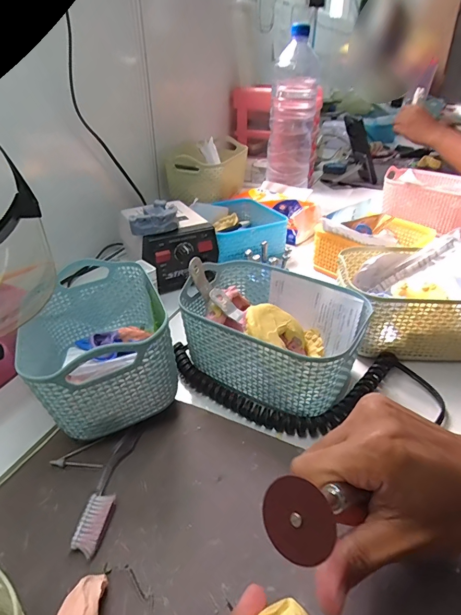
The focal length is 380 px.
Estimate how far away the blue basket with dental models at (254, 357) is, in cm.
37.9
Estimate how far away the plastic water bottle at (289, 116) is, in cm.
71.2
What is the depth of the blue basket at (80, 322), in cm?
35.7
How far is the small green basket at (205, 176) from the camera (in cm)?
72.5
